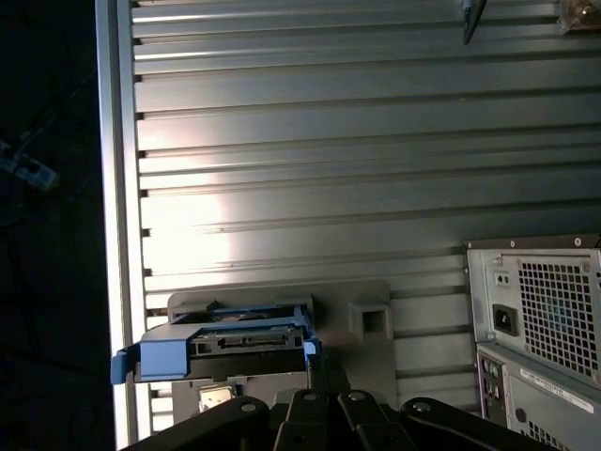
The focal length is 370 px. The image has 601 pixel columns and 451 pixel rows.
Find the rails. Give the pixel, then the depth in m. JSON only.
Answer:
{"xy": [159, 358], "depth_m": 0.210}

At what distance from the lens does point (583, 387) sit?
23.9cm

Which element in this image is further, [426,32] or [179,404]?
[426,32]

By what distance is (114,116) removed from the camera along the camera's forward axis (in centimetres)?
37.4

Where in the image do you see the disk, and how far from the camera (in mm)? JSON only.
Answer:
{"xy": [247, 343], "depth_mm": 218}

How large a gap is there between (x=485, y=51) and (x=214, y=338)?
395mm

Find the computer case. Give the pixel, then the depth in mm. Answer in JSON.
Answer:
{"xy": [540, 319], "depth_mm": 290}

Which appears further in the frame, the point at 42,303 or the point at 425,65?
the point at 42,303

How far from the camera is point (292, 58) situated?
1.263ft

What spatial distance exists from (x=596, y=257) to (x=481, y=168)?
19.1 cm

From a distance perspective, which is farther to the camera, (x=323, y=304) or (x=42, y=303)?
(x=42, y=303)

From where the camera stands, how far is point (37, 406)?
114.4cm

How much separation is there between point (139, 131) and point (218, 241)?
138mm

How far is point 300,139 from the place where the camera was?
0.381m

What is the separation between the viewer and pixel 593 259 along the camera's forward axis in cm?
21.5

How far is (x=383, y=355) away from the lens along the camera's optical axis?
1.203ft

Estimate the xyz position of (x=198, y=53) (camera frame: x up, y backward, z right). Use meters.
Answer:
(0.184, -0.382, -0.106)

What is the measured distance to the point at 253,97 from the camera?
1.252 ft

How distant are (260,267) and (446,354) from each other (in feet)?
0.680

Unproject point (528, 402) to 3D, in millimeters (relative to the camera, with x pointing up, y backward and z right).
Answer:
(-134, -287, 178)
